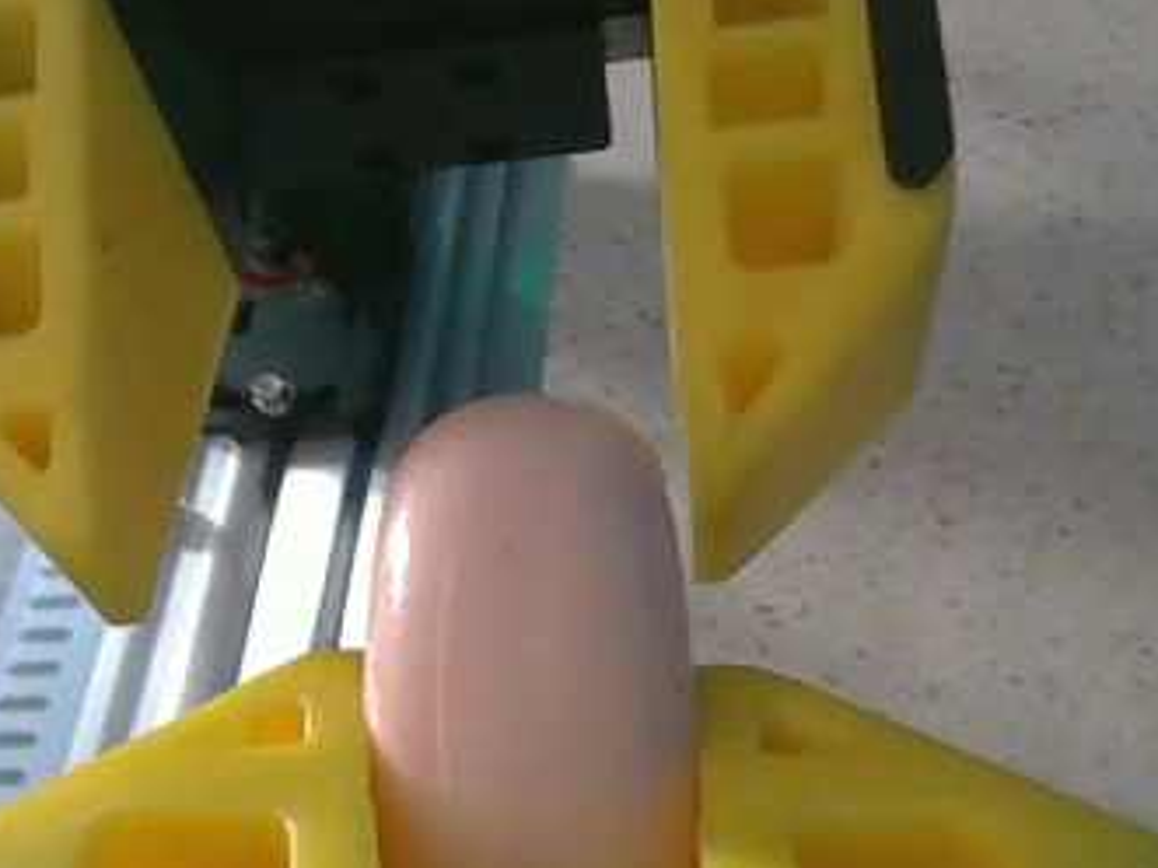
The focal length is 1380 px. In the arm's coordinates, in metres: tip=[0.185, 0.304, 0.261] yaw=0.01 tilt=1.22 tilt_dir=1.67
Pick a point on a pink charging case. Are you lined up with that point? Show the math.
Pink charging case: pixel (523, 673)
Going straight down, the gripper lands at: (546, 740)
Gap right in the picture: about 0.003 m
Gap up in the picture: about -0.005 m (measured parallel to the ground, though from here the point appears above the landing spot)
Picture right, in the arm's axes = (cos(yaw), sin(yaw)) = (cos(0.01), sin(0.01)) = (1.000, 0.010)
Picture up, in the arm's axes = (-sin(yaw), cos(yaw)) = (-0.010, 1.000)
Move = gap right * picture right + gap up * picture up = 0.003 * (1.000, 0.010) + (-0.005) * (-0.010, 1.000) = (0.003, -0.005) m
Target = tip + move = (0.185, 0.304) + (0.003, -0.005) = (0.188, 0.299) m
Length of the move = sqrt(0.003^2 + (-0.005)^2) = 0.006 m
Lined up (within 0.02 m)? 0.006 < 0.02, so yes
